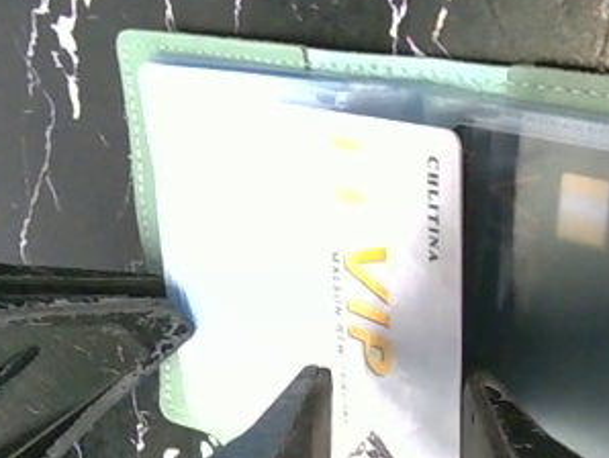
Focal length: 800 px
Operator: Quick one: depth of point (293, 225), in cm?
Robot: 16.8cm
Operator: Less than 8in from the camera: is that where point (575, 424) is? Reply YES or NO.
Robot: YES
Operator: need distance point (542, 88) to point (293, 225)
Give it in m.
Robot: 0.060m
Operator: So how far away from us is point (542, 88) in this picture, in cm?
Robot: 13.3cm
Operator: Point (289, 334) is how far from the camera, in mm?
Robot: 177mm
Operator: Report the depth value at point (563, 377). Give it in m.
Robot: 0.144m
